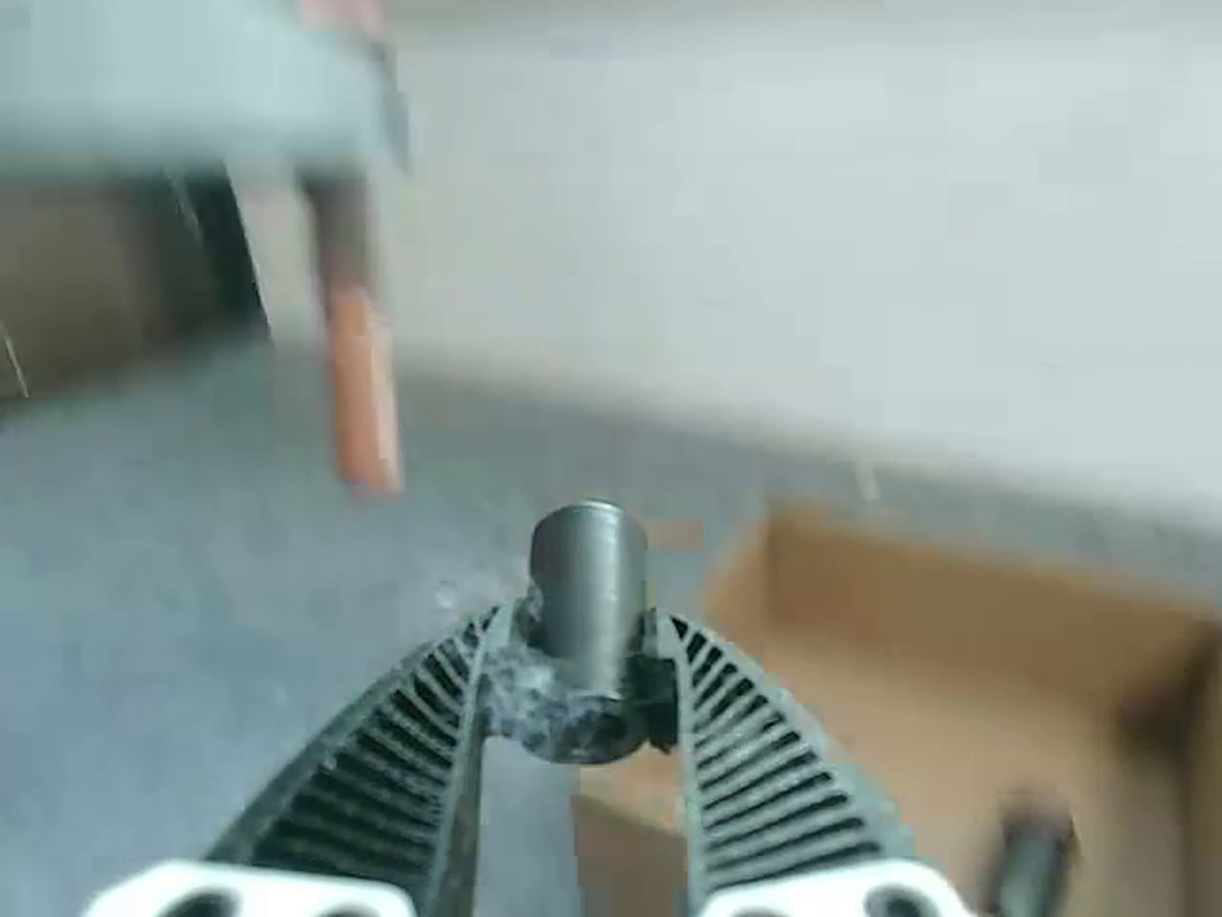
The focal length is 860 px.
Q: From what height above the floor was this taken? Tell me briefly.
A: It's 22.5 cm up.
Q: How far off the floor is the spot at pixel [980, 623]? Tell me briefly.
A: It's 1.6 cm up.
